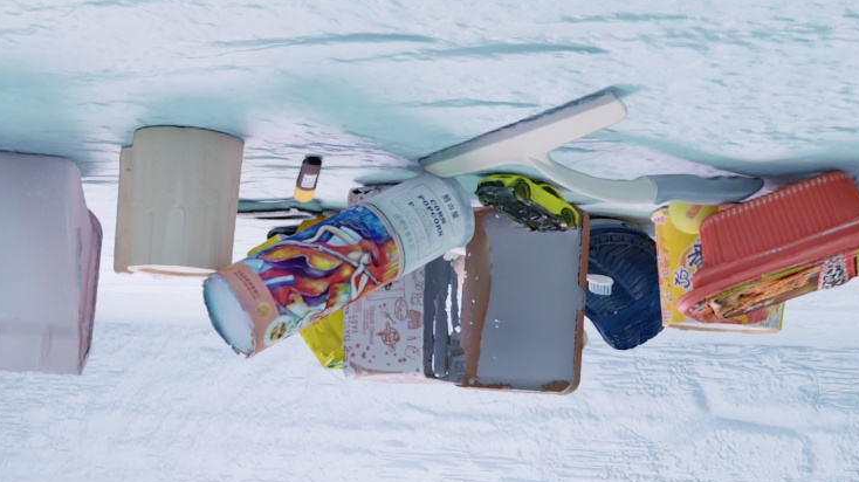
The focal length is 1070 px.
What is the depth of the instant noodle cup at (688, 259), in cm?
101.1
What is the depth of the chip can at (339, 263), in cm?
82.7
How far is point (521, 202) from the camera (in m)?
0.896
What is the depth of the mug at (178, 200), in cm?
82.9
